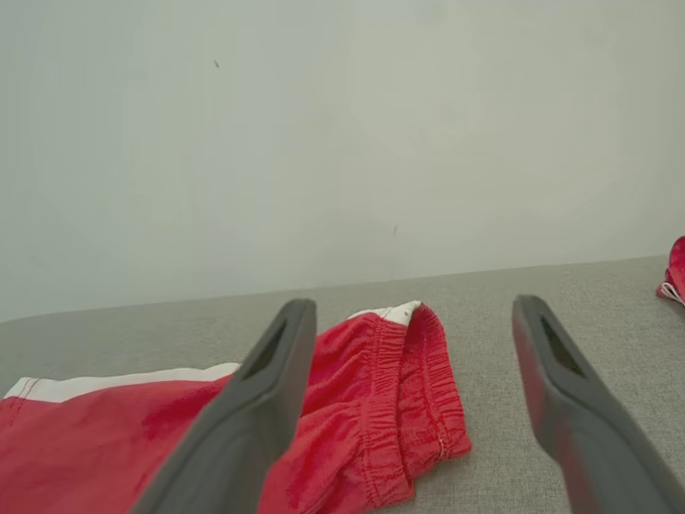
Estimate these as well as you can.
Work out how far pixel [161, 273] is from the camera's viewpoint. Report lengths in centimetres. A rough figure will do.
About 81 centimetres.
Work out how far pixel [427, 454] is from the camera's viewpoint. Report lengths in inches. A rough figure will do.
Its depth is about 9 inches.
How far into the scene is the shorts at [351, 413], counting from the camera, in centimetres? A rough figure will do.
It's 25 centimetres away.
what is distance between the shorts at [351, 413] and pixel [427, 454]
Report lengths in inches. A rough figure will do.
Around 2 inches, point to point.
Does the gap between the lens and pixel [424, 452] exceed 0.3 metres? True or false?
false
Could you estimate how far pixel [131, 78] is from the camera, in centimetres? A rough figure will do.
Estimated at 72 centimetres.
